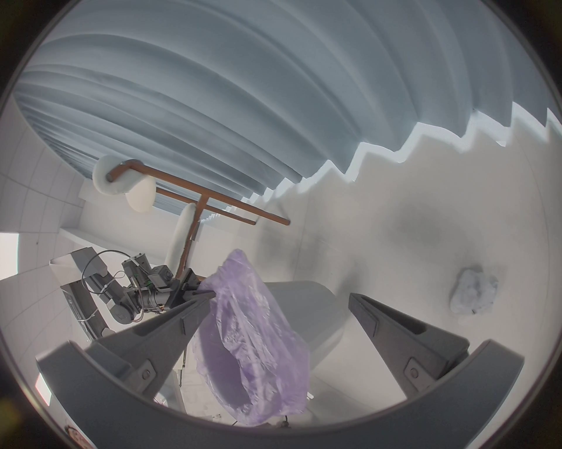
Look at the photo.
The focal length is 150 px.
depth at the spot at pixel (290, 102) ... 31.7 centimetres
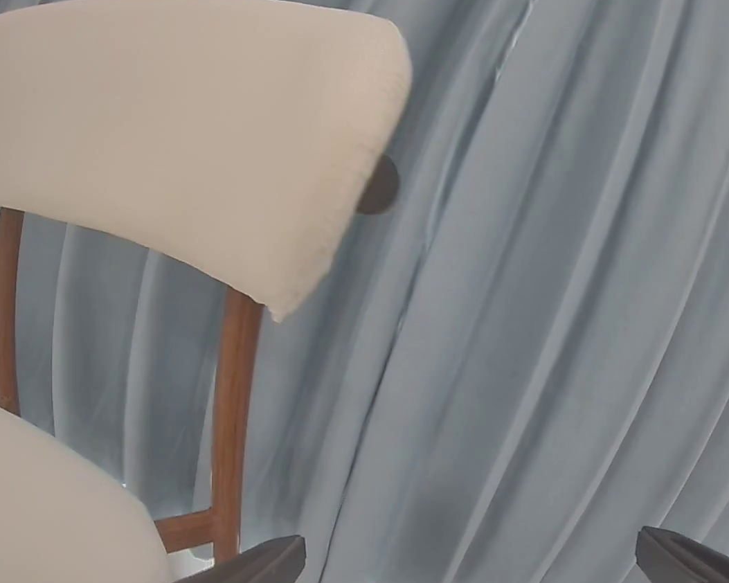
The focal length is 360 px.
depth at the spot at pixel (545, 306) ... 43.6 centimetres
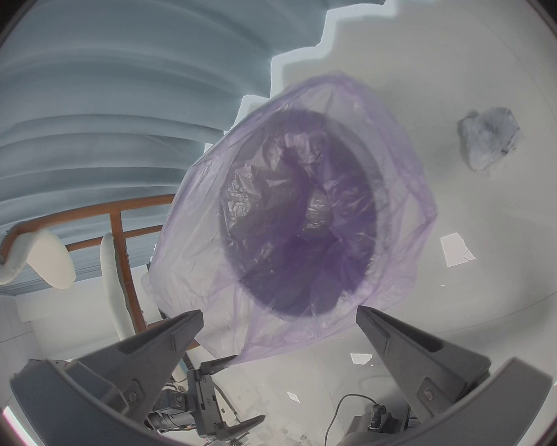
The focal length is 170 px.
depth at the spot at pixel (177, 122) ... 42.2 centimetres
